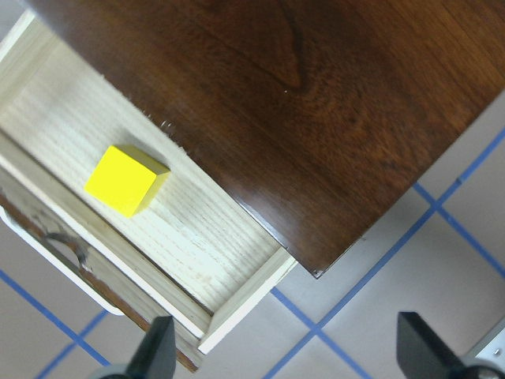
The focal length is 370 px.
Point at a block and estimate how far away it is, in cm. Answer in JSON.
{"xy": [127, 178], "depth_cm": 33.1}
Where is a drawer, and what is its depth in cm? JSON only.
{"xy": [192, 258], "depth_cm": 39.2}
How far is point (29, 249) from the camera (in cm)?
50.4
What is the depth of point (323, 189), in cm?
29.4
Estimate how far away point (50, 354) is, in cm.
51.9
